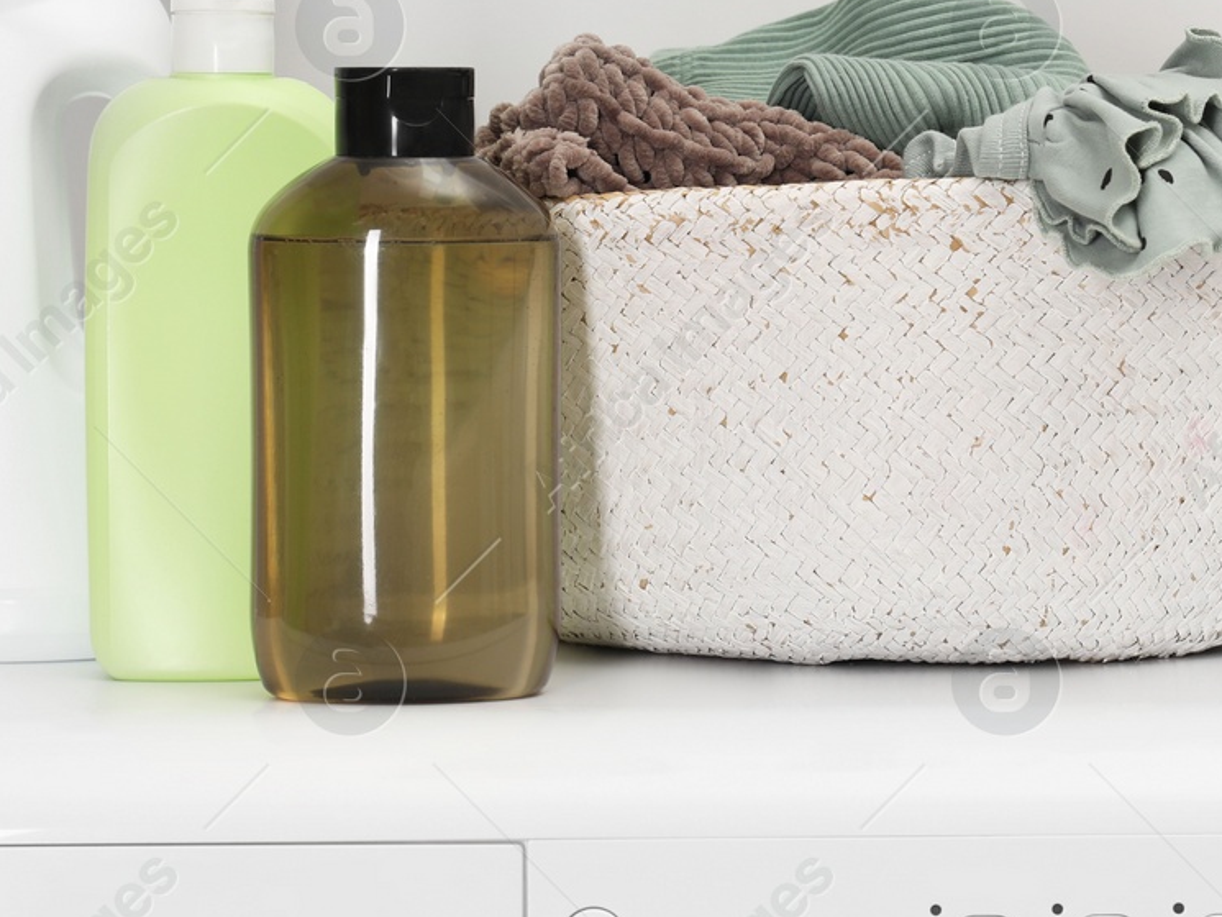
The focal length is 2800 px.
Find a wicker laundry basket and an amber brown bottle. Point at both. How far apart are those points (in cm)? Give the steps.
Wicker laundry basket: at (976, 415), depth: about 84.8 cm
Amber brown bottle: at (404, 410), depth: about 83.1 cm
Offset in the image plane: about 17.1 cm
Depth offset = 84.8 - 83.1 = 1.7 cm
Distance = sqrt(offset in the image plane^2 + depth offset^2) = sqrt(17.1^2 + 1.7^2) = 17.2 cm
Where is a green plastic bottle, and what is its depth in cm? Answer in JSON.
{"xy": [181, 333], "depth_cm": 87.1}
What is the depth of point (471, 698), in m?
0.84
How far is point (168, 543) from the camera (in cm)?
87.0
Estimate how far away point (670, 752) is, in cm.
80.0
